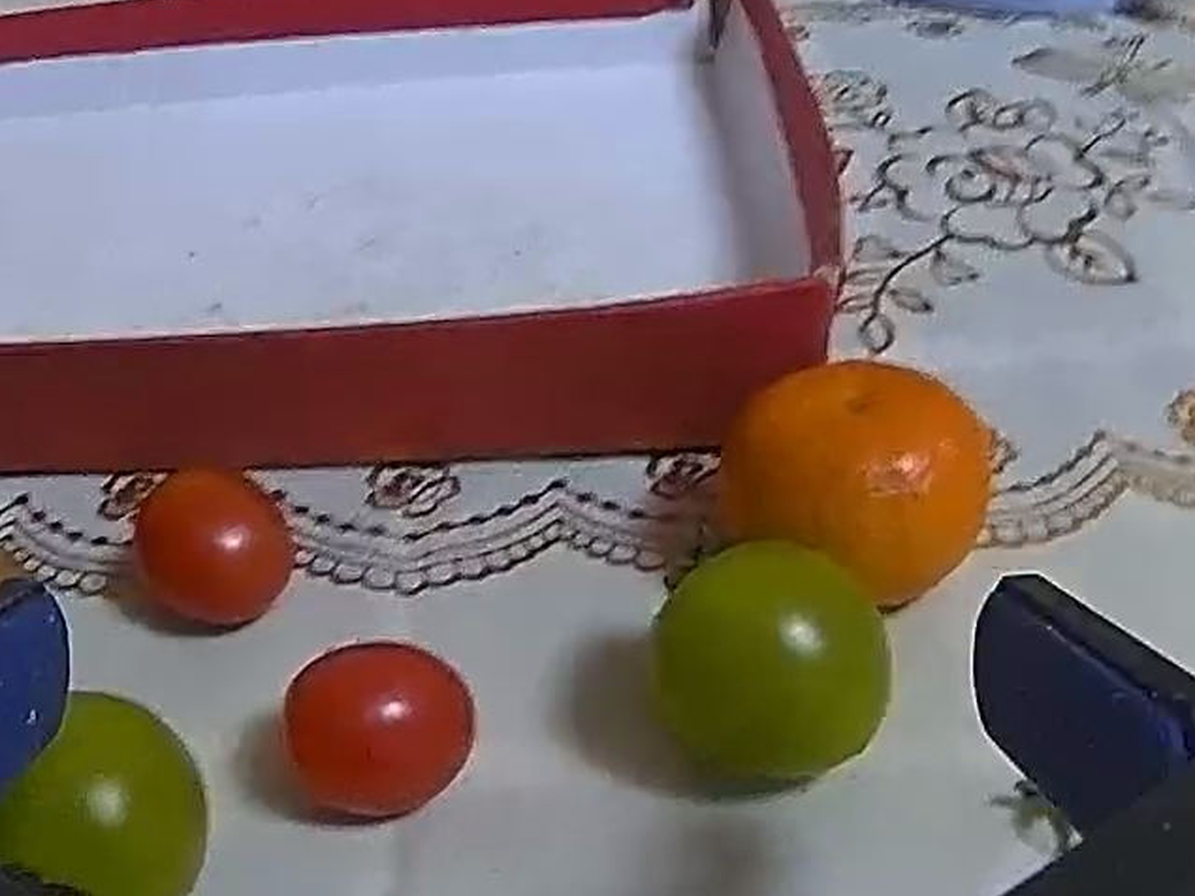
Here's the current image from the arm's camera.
Can you estimate how wide the green tomato at (776, 669) actually is in centimeters?
Answer:
roughly 3.3 centimeters
More than 5 centimeters wide: is that true of the stray red tomato at (377, 721)? (yes/no)
Answer:
no
What depth does the camera see the green tomato at (776, 669) at in centimeters?
Answer:
roughly 18.0 centimeters
Next, the distance between the orange at (847, 458) and the stray red tomato at (377, 721). I need it in centimeters.
Answer:
roughly 8.1 centimeters
What's the camera's distance to the stray red tomato at (377, 721) in centimeters?
Answer:
roughly 18.3 centimeters
